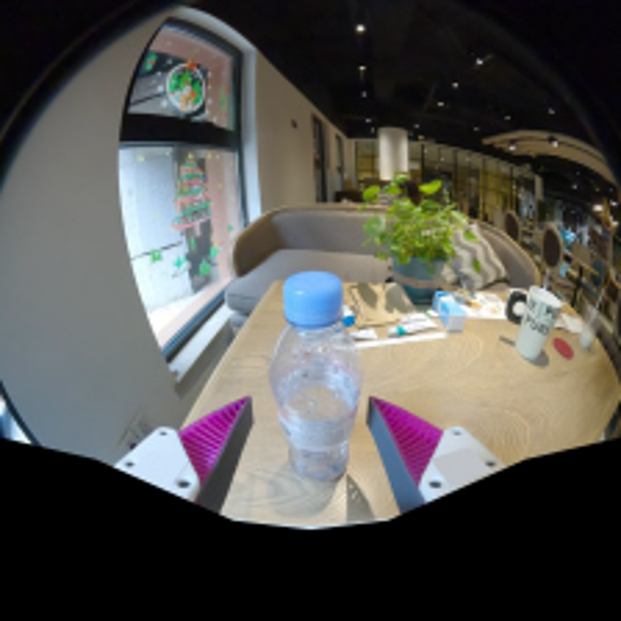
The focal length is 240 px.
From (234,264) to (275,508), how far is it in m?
1.171

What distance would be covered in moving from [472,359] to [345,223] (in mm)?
1271

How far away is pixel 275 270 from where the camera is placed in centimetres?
130.2

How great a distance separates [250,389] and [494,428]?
369 millimetres

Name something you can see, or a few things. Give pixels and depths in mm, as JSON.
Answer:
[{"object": "wooden table", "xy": [472, 389], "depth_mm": 303}]

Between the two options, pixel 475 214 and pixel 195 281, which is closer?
pixel 195 281

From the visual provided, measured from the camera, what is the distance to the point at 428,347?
0.404 meters

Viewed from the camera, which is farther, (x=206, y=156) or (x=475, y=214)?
(x=475, y=214)

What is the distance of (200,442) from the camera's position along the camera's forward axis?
8.9 centimetres

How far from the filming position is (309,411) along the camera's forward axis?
127mm

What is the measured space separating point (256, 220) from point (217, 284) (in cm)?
46.7

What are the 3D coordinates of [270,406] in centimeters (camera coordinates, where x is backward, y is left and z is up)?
(-31.3, 5.8, -13.4)

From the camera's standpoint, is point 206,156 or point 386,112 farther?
point 386,112

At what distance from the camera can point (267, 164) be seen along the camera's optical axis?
1.689 meters

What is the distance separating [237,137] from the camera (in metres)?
1.355

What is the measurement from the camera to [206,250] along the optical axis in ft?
4.263

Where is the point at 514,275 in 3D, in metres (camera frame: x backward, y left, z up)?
(-1.079, -1.248, 0.206)

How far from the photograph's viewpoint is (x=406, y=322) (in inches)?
18.38
